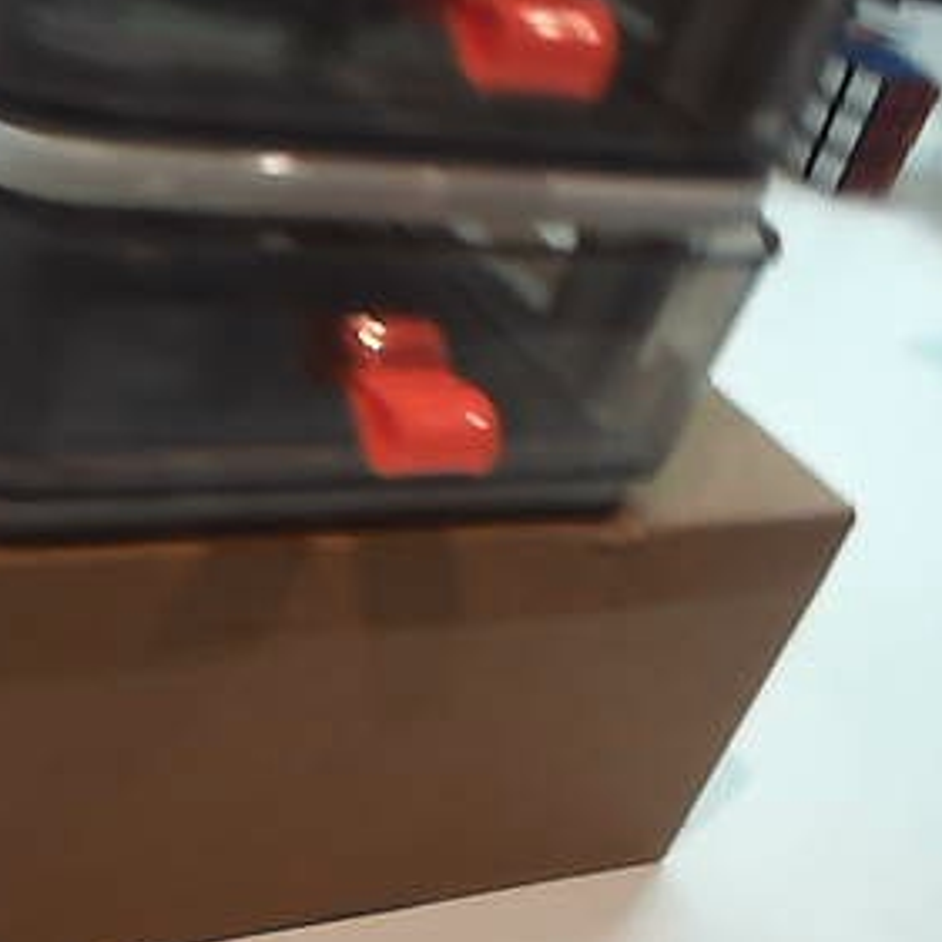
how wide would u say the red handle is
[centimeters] ~2.1 cm
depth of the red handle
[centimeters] ~22.0 cm
